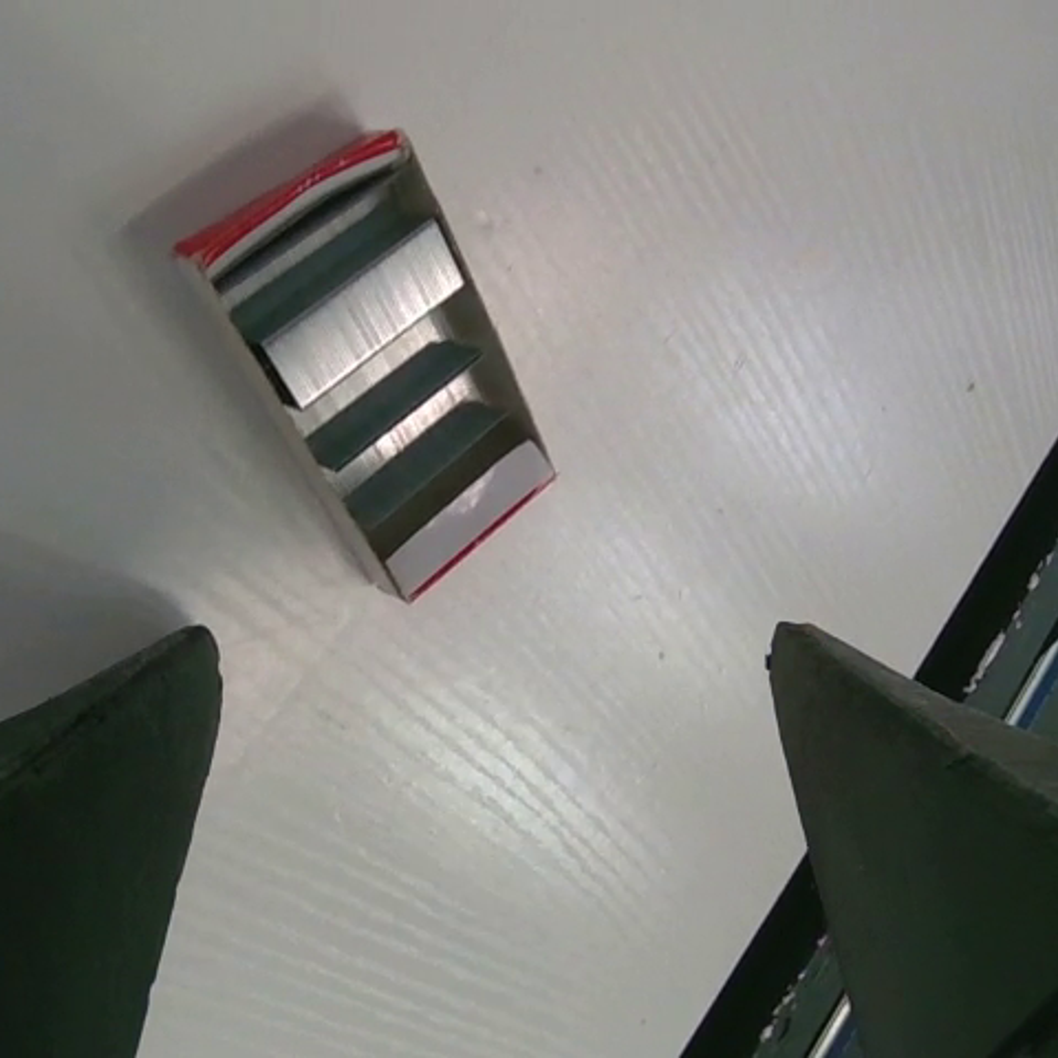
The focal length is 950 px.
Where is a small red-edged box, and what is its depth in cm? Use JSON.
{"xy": [331, 276], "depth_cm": 14.3}
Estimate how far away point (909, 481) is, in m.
0.28
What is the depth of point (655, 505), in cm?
21.3
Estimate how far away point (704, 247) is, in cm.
20.0
